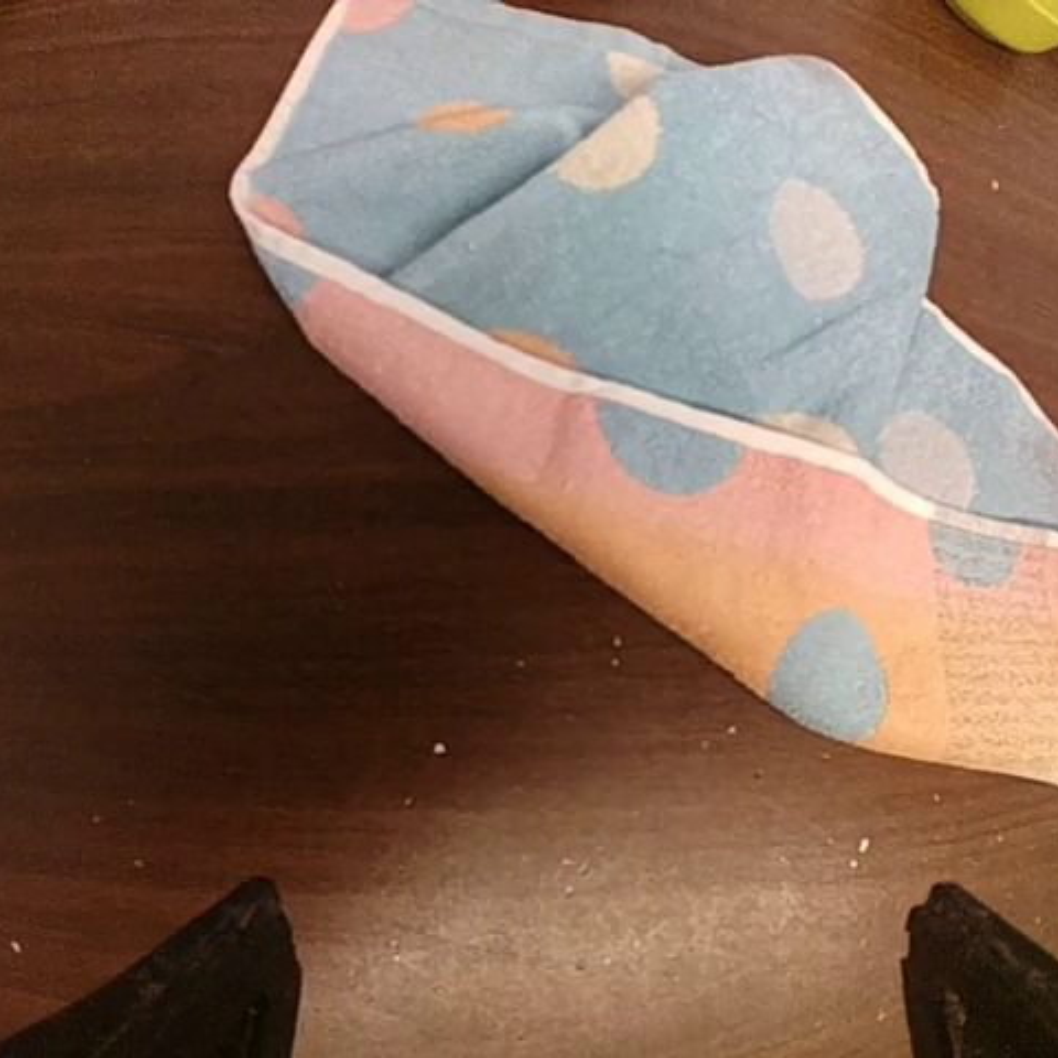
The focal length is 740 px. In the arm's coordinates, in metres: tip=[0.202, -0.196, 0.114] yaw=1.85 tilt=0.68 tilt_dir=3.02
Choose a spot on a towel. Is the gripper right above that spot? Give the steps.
Towel: at (622, 270)
Spot straight below the gripper: (482, 818)
Error right in the image ≈ 0.033 m
Error up in the image ≈ 0.158 m
Image right, in the arm's axes = (cos(yaw), sin(yaw)) = (cos(1.85), sin(1.85)) = (-0.276, 0.961)
Image up, in the arm's axes = (-sin(yaw), cos(yaw)) = (-0.961, -0.276)
Move = error right × image right + error up × image up = 0.033 × (-0.276, 0.961) + 0.158 × (-0.961, -0.276) = (-0.161, -0.012) m
Target = tip + move = (0.202, -0.196) + (-0.161, -0.012) = (0.041, -0.208) m
Distance to move = √((-0.161)² + (-0.012)²) = 0.161 m
Lined up (within 0.02 m)? 0.161 ≥ 0.02, so no
